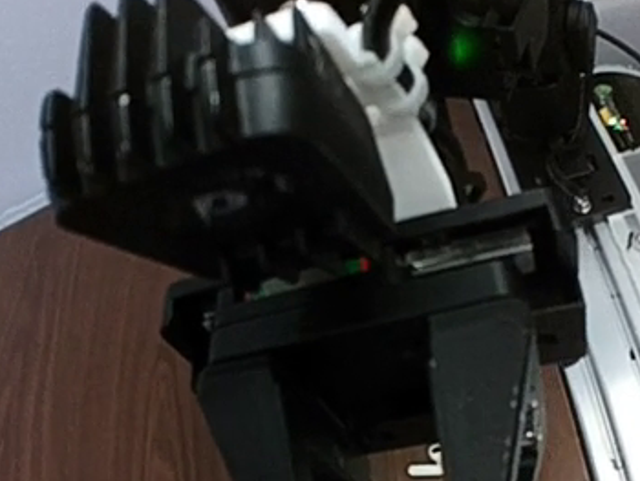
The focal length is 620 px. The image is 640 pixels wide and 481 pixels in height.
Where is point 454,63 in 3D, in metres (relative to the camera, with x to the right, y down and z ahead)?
(0.049, -0.067, 0.221)

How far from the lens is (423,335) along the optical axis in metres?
0.124

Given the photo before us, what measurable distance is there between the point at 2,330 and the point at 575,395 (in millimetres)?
540

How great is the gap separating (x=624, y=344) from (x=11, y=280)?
23.44 inches

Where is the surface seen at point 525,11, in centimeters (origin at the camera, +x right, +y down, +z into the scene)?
(7.5, -8.8, 21.3)

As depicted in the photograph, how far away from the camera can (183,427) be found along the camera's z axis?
0.416m

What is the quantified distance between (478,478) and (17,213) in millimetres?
730

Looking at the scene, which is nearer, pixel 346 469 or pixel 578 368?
pixel 346 469

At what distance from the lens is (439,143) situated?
0.175 metres

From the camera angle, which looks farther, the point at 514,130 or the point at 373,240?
the point at 514,130

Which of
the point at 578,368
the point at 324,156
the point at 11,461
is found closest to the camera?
the point at 324,156

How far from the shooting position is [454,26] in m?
0.209

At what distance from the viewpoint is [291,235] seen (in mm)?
90

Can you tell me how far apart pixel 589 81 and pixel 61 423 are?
18.95 inches

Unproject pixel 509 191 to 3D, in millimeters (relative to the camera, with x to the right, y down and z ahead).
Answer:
(135, -38, 429)

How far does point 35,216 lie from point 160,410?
1.169 ft

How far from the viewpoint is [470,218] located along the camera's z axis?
12.8 centimetres

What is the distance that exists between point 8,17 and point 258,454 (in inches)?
23.72

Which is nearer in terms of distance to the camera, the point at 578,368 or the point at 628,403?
the point at 628,403

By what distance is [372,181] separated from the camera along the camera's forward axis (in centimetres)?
8.9

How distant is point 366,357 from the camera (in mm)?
131

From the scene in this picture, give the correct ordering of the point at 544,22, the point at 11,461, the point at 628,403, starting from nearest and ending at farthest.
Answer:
1. the point at 544,22
2. the point at 628,403
3. the point at 11,461

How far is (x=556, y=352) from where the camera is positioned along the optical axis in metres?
0.145
